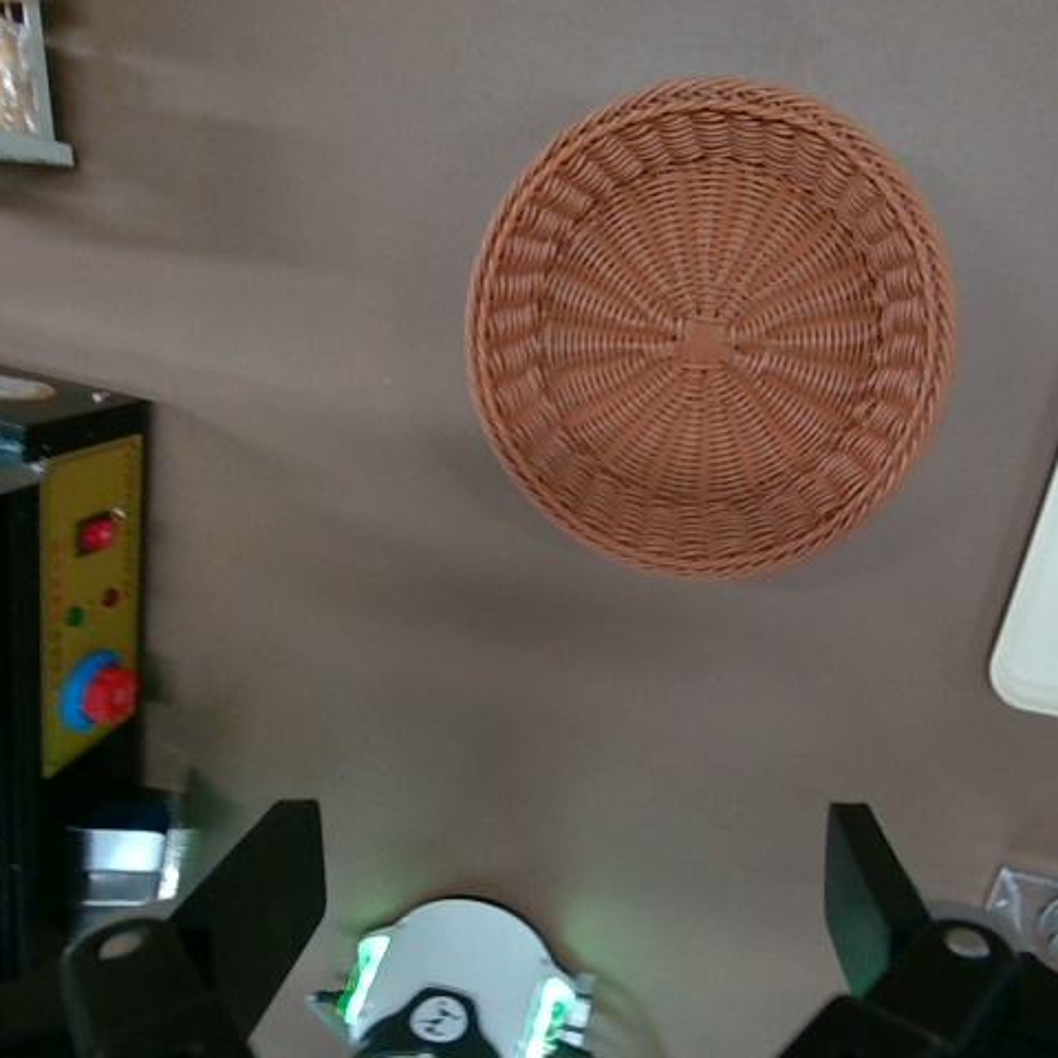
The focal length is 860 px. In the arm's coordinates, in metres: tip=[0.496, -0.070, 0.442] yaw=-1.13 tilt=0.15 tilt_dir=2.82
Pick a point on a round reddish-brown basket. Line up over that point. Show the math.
Round reddish-brown basket: at (710, 303)
Going straight down, the gripper lands at: (688, 444)
Error right in the image ≈ 0.014 m
Error up in the image ≈ 0.093 m
Image right, in the arm's axes = (cos(yaw), sin(yaw)) = (cos(-1.13), sin(-1.13)) = (0.427, -0.904)
Image up, in the arm's axes = (-sin(yaw), cos(yaw)) = (0.904, 0.427)
Move = error right · image right + error up · image up = 0.014 · (0.427, -0.904) + 0.093 · (0.904, 0.427) = (0.090, 0.027) m
New position = tip + move = (0.496, -0.070) + (0.090, 0.027) = (0.586, -0.043) m
Distance to move = √(0.090² + 0.027²) = 0.094 m
Lined up already (within 0.02 m)? 0.094 ≥ 0.02, so no
